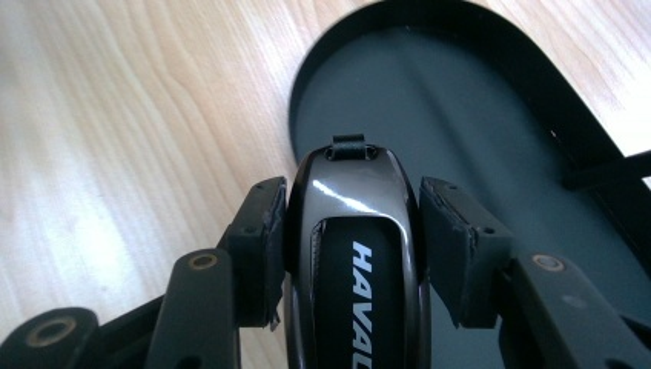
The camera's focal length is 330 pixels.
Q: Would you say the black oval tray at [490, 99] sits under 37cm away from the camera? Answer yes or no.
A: yes
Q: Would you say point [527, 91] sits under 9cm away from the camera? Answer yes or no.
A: no
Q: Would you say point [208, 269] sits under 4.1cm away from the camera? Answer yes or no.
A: no
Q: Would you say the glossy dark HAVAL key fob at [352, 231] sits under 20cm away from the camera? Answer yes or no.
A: yes
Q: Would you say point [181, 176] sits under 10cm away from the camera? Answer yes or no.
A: no
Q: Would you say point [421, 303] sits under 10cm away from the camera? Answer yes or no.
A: yes
